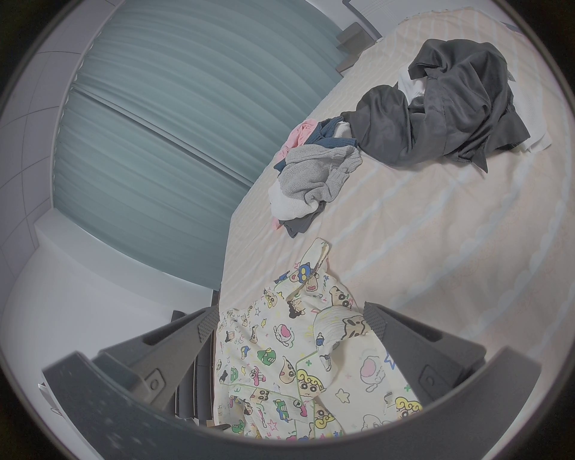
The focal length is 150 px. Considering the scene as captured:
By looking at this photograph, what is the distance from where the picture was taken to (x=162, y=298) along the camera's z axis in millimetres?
1469

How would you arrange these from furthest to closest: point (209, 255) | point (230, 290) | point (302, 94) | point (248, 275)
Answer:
1. point (209, 255)
2. point (302, 94)
3. point (230, 290)
4. point (248, 275)

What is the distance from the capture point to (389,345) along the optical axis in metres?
0.06

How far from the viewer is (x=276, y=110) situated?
1097 millimetres

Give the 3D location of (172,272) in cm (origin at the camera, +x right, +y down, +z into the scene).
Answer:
(-153.4, 55.5, 173.4)

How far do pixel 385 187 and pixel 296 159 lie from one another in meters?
0.22

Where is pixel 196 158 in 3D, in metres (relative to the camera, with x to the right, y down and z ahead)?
(-0.783, -0.618, 1.147)

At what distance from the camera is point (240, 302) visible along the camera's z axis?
497 millimetres

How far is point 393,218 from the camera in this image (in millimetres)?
216

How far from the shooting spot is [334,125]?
0.35 meters

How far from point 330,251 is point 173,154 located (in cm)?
149.3

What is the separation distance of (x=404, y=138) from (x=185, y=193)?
1.63 m

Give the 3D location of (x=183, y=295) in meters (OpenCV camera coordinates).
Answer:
(-1.356, 0.843, 1.696)

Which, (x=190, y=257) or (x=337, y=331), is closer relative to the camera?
(x=337, y=331)

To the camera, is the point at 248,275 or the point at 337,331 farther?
the point at 248,275

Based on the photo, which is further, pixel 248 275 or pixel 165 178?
pixel 165 178

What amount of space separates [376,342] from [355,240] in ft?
0.54

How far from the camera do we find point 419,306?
137 millimetres

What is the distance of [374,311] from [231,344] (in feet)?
1.70

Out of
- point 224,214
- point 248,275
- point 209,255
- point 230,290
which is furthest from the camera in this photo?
point 209,255

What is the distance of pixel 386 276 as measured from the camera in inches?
7.43

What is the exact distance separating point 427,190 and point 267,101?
1.36 meters

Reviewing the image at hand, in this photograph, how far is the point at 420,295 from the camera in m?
0.14
